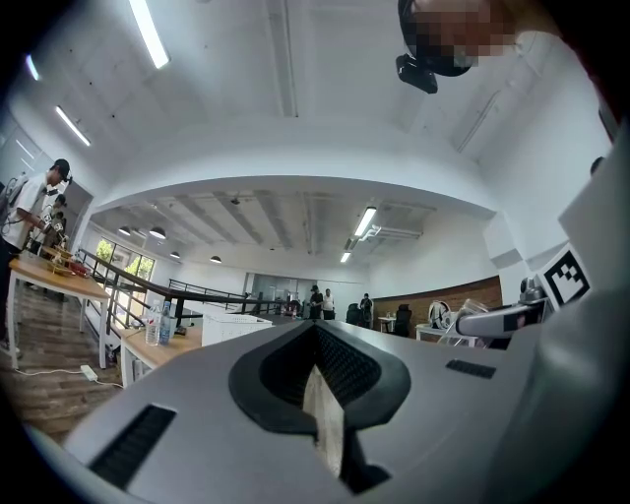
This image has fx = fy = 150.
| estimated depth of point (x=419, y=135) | 58.0 in |
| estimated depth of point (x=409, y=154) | 53.0 in |
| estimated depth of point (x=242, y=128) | 65.6 in |
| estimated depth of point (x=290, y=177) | 49.1 in |
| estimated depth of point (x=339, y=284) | 247.8 in |
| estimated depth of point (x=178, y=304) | 40.6 in |
